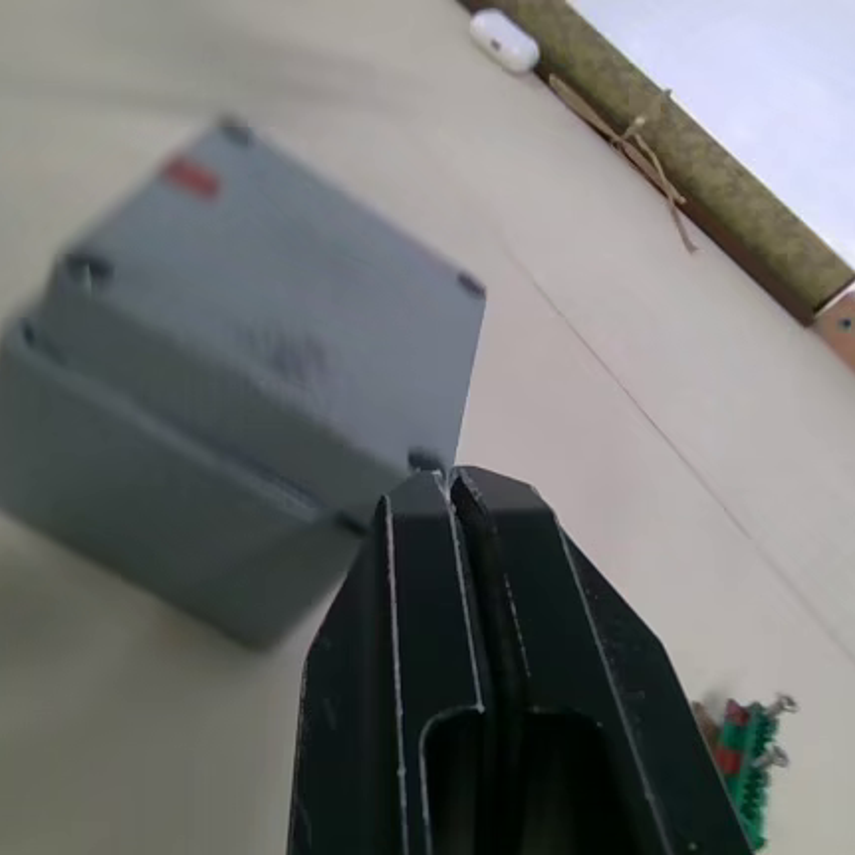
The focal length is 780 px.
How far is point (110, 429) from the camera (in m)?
0.118
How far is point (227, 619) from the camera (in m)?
0.145
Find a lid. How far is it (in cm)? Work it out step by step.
Location: (304, 276)
Endpoints: (111, 216), (455, 440)
Apparent span = √((455 - 111)² + (440 - 216)²) = 411 px
Real span ≈ 6.5 cm
Depth = focal length · real span / apparent span = 780 · 6.5 / 411 = 12.3 cm
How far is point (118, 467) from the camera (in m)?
0.124
